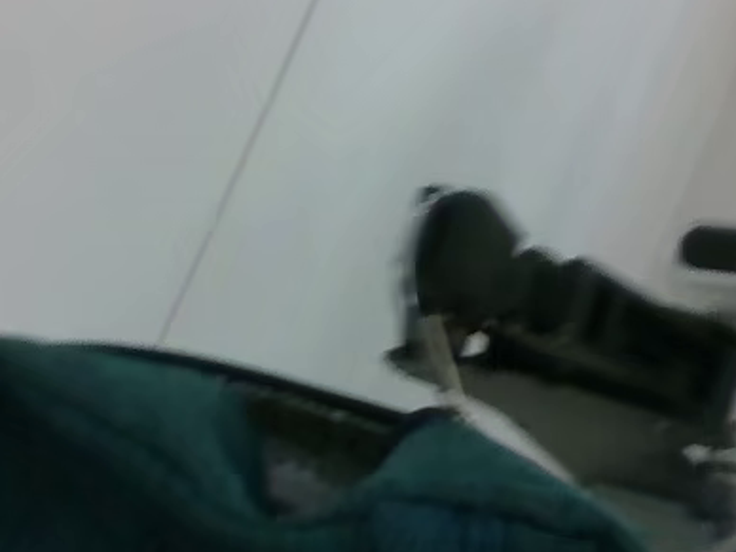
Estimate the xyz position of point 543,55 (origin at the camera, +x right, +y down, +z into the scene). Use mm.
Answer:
(163, -205, 1098)

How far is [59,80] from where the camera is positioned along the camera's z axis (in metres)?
0.58

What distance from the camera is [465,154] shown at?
1025 mm

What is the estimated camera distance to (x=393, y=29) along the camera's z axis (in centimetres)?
85.0

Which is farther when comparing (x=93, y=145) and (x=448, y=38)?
(x=448, y=38)

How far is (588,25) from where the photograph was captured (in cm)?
116.8

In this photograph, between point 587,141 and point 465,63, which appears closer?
point 465,63

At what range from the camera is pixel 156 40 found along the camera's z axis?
637mm

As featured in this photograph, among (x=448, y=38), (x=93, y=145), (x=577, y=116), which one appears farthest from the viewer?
(x=577, y=116)

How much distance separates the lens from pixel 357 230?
900 mm

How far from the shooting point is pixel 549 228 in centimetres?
127.2

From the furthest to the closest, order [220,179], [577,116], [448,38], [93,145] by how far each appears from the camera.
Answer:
1. [577,116]
2. [448,38]
3. [220,179]
4. [93,145]

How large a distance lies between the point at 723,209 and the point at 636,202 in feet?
1.01

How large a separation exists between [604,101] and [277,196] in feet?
1.96

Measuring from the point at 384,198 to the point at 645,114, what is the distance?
23.94 inches

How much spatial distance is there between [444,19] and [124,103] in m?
0.36

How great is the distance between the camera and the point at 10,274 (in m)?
0.60

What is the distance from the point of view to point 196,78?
26.60 inches

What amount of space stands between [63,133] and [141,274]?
119 mm

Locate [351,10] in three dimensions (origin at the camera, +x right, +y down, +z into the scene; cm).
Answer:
(-1.1, -18.0, 79.4)

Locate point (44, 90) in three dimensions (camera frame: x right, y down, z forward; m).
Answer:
(-0.161, -0.093, 0.578)

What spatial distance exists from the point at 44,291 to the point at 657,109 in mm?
1004
